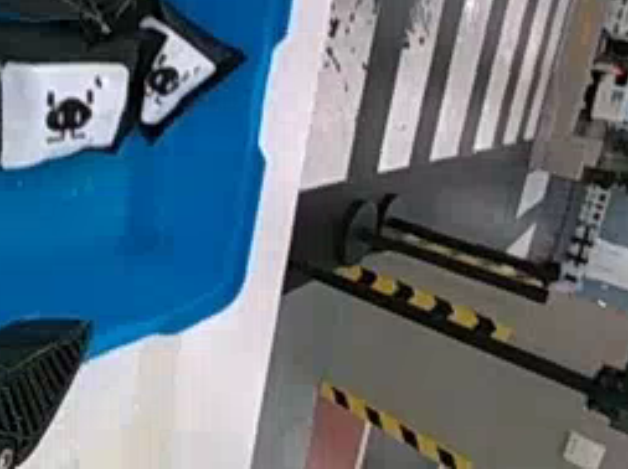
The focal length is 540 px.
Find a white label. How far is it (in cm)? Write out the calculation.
Location: (63, 98)
Edges: (3, 115), (122, 115)
Size in pixels = 122 - 3 = 119 px
True size ~ 6.5 cm
Distance = focal length * true size / size in pixels = 540 * 6.5 / 119 = 29.5 cm
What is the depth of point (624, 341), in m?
2.321
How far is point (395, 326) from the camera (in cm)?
250.0
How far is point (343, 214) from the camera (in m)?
2.493
